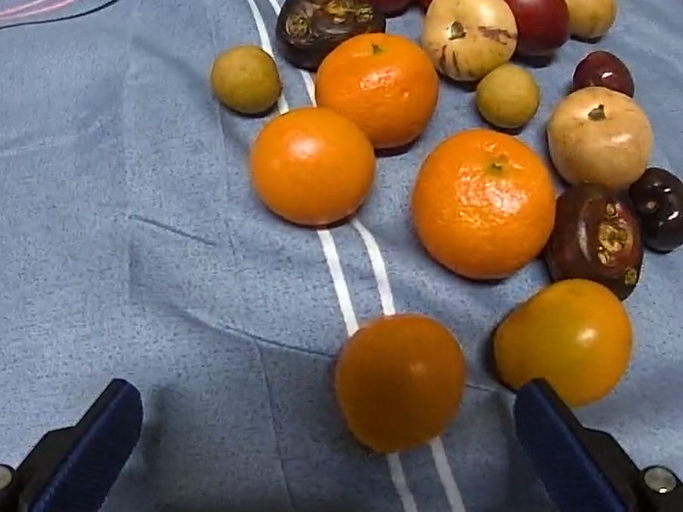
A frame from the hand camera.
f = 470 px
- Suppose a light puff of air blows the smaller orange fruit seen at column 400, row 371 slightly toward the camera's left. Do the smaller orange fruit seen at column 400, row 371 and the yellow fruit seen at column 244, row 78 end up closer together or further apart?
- Closer together.
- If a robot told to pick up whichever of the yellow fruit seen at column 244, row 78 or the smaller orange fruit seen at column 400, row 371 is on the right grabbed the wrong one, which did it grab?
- The yellow fruit.
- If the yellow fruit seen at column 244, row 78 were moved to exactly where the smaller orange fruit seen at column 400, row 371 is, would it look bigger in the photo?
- Yes.
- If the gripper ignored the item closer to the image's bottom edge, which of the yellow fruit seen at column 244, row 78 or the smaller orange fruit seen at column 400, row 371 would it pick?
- The yellow fruit.
